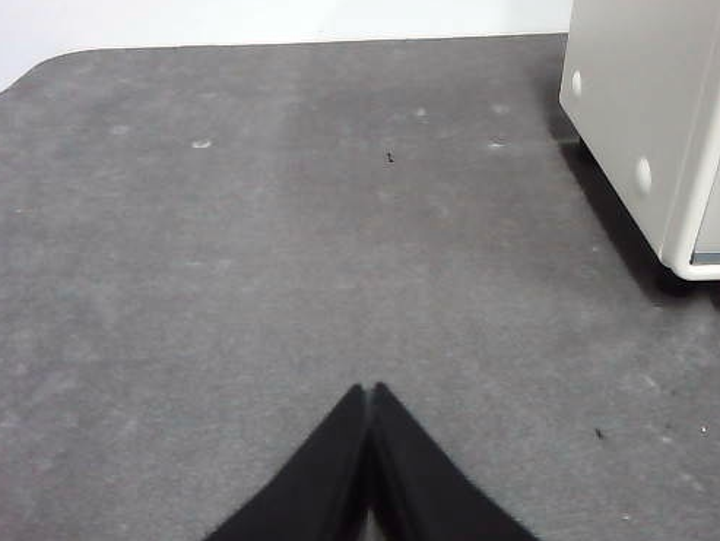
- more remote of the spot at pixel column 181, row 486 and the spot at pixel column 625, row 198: the spot at pixel column 625, row 198
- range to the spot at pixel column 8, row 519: 0.246 meters
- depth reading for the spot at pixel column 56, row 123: 0.545 meters
